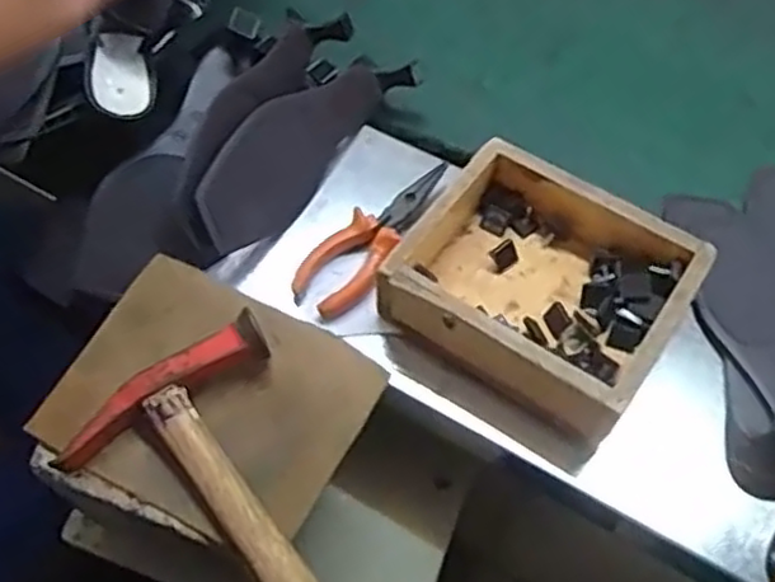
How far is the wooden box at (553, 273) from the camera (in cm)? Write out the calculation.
Edges: (429, 206), (664, 351)
True span ≈ 19.4 cm
Span in the image = √((664 - 429)² + (351 - 206)²) = 276 px
Focal length ≈ 820 px
Distance from the camera = focal length × true span / span in the image = 820 × 19.4 / 276 = 57.6 cm
